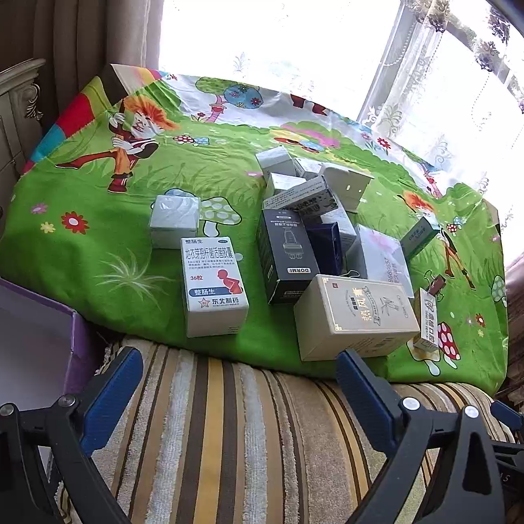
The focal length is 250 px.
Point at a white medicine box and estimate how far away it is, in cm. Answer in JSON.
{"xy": [213, 282], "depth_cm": 16.6}
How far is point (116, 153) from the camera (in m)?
0.31
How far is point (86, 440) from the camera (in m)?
0.05
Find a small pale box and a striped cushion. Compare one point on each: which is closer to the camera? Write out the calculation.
Small pale box: at (174, 220), depth ≈ 20.8 cm
Striped cushion: at (243, 443), depth ≈ 11.3 cm
Comparison: 11.3 < 20.8
Answer: striped cushion
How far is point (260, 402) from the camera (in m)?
0.14
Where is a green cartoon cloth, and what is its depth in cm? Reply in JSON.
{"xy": [90, 226], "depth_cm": 22.6}
